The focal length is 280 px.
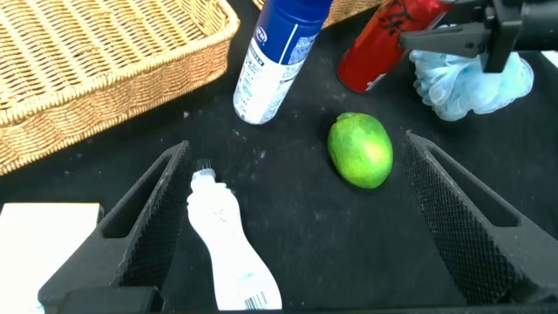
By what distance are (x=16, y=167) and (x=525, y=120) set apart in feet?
2.235

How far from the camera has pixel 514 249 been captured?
0.069m

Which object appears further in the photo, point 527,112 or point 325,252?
point 527,112

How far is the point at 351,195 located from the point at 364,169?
0.151ft

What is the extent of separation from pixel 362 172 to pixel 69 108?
0.260 meters

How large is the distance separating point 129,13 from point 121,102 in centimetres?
13.2

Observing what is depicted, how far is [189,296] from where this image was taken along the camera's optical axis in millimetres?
231

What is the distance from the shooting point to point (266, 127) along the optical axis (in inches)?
12.45

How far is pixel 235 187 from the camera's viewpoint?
28.0 cm

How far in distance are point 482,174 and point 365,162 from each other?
0.231 meters

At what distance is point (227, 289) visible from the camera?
0.212 m

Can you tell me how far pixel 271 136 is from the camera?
314 mm

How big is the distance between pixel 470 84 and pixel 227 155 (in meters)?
0.313

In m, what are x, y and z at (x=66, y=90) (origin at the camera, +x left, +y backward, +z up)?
(0.147, -0.198, 0.047)

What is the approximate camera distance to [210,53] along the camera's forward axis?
0.920ft

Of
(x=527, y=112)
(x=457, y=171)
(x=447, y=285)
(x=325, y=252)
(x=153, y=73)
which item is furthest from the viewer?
(x=527, y=112)

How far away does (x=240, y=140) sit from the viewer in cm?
30.0

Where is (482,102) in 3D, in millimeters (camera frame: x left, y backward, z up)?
(-268, -357, 68)

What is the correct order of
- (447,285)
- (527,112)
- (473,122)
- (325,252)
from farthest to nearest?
(527,112)
(473,122)
(447,285)
(325,252)

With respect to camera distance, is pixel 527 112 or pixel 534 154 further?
pixel 527 112

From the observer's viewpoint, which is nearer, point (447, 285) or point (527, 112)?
point (447, 285)

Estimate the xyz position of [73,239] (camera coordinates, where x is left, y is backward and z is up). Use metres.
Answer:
(0.149, -0.208, -0.062)

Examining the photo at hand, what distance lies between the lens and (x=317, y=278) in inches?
10.50
